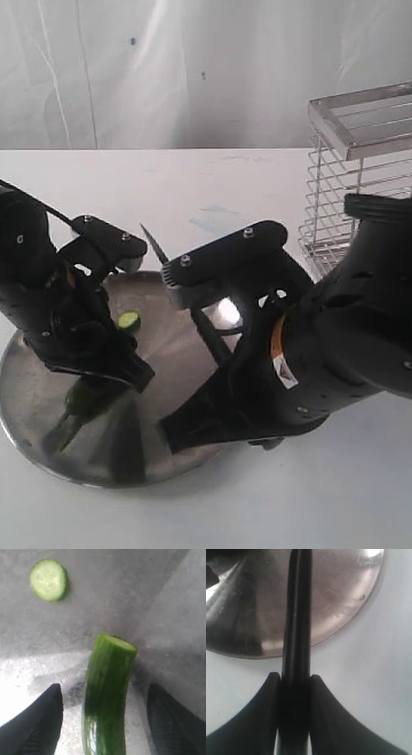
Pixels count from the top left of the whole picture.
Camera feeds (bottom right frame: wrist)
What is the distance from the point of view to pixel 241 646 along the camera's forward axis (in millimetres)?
206

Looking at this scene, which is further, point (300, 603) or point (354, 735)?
point (300, 603)

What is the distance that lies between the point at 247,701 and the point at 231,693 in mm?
17

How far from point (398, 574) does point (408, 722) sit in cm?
15.2

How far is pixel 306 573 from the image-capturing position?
0.12 m

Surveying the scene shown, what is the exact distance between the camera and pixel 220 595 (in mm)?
205

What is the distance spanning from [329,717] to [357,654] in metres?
0.15

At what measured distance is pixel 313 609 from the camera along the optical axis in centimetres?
21.3

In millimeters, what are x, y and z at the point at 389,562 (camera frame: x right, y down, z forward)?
(85, -95, 228)

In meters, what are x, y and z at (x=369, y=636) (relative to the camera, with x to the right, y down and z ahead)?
(0.062, -0.016, 0.221)

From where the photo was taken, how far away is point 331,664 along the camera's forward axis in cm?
21.5

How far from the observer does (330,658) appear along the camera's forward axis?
0.21 metres

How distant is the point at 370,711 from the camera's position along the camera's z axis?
0.712 ft

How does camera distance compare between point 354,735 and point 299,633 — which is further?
point 299,633

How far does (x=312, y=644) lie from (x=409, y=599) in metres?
0.12

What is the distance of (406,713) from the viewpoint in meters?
0.22

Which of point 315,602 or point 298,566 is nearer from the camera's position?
point 298,566
